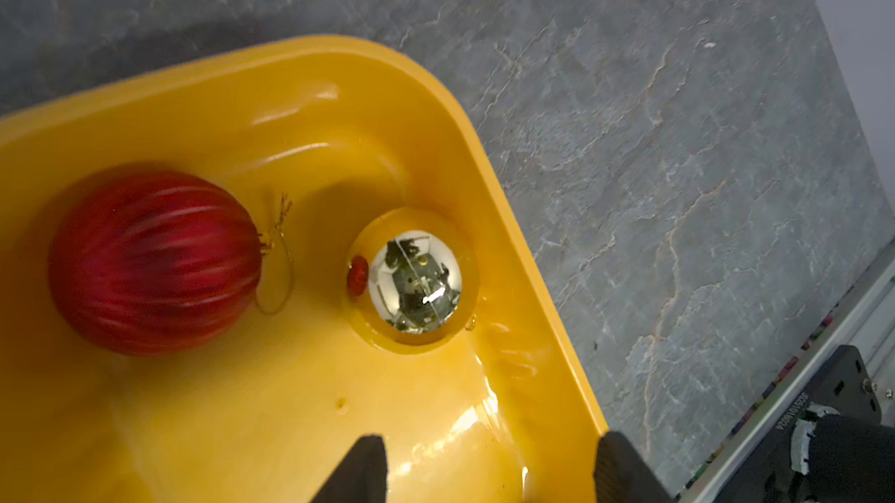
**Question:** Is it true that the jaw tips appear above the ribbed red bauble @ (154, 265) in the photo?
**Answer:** no

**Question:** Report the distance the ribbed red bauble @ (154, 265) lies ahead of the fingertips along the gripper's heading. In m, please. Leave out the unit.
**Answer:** 0.045

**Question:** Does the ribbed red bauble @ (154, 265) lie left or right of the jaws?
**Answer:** left

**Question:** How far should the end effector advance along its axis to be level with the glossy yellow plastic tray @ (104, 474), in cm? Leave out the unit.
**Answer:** 3.2

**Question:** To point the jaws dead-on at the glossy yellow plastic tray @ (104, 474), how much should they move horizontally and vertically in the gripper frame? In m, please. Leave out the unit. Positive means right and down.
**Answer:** -0.132, 0.054

